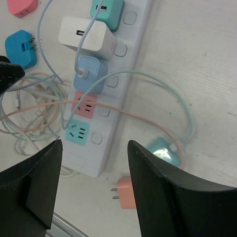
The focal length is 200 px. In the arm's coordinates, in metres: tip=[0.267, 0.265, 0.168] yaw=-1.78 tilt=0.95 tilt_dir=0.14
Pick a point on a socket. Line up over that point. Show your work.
Socket: pixel (129, 64)
Going straight down, the gripper lands at: (139, 133)
Offset right in the picture ≈ -0.007 m
Offset up in the picture ≈ 0.094 m
Picture right, in the arm's axes = (cos(yaw), sin(yaw)) = (cos(-1.78), sin(-1.78)) = (-0.208, -0.978)
Picture up, in the arm's axes = (-sin(yaw), cos(yaw)) = (0.978, -0.208)
Move = offset right × picture right + offset up × picture up = -0.007 × (-0.208, -0.978) + 0.094 × (0.978, -0.208) = (0.093, -0.013) m
Target = tip + move = (0.267, 0.265) + (0.093, -0.013) = (0.360, 0.252) m
Distance to move = √(0.093² + (-0.013)²) = 0.094 m
Lined up before the move (within 0.02 m)? 0.094 ≥ 0.02, so no
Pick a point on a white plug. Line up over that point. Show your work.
White plug: pixel (72, 31)
Going straight down, the gripper lands at: (139, 133)
Offset right in the picture ≈ -0.053 m
Offset up in the picture ≈ 0.119 m
Picture right, in the arm's axes = (cos(yaw), sin(yaw)) = (cos(-1.78), sin(-1.78)) = (-0.208, -0.978)
Picture up, in the arm's axes = (-sin(yaw), cos(yaw)) = (0.978, -0.208)
Move = offset right × picture right + offset up × picture up = -0.053 × (-0.208, -0.978) + 0.119 × (0.978, -0.208) = (0.127, 0.027) m
Target = tip + move = (0.267, 0.265) + (0.127, 0.027) = (0.394, 0.292) m
Distance to move = √(0.127² + 0.027²) = 0.130 m
Lined up before the move (within 0.02 m)? 0.130 ≥ 0.02, so no
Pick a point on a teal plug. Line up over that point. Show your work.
Teal plug: pixel (107, 7)
Going straight down, the gripper lands at: (139, 133)
Offset right in the picture ≈ -0.016 m
Offset up in the picture ≈ 0.144 m
Picture right, in the arm's axes = (cos(yaw), sin(yaw)) = (cos(-1.78), sin(-1.78)) = (-0.208, -0.978)
Picture up, in the arm's axes = (-sin(yaw), cos(yaw)) = (0.978, -0.208)
Move = offset right × picture right + offset up × picture up = -0.016 × (-0.208, -0.978) + 0.144 × (0.978, -0.208) = (0.144, -0.014) m
Target = tip + move = (0.267, 0.265) + (0.144, -0.014) = (0.411, 0.251) m
Distance to move = √(0.144² + (-0.014)²) = 0.145 m
Lined up before the move (within 0.02 m)? 0.145 ≥ 0.02, so no
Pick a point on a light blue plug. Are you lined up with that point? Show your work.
Light blue plug: pixel (90, 71)
Going straight down, the gripper lands at: (139, 133)
Offset right in the picture ≈ -0.041 m
Offset up in the picture ≈ 0.075 m
Picture right, in the arm's axes = (cos(yaw), sin(yaw)) = (cos(-1.78), sin(-1.78)) = (-0.208, -0.978)
Picture up, in the arm's axes = (-sin(yaw), cos(yaw)) = (0.978, -0.208)
Move = offset right × picture right + offset up × picture up = -0.041 × (-0.208, -0.978) + 0.075 × (0.978, -0.208) = (0.082, 0.024) m
Target = tip + move = (0.267, 0.265) + (0.082, 0.024) = (0.349, 0.289) m
Distance to move = √(0.082² + 0.024²) = 0.085 m
Lined up (within 0.02 m)? 0.085 ≥ 0.02, so no
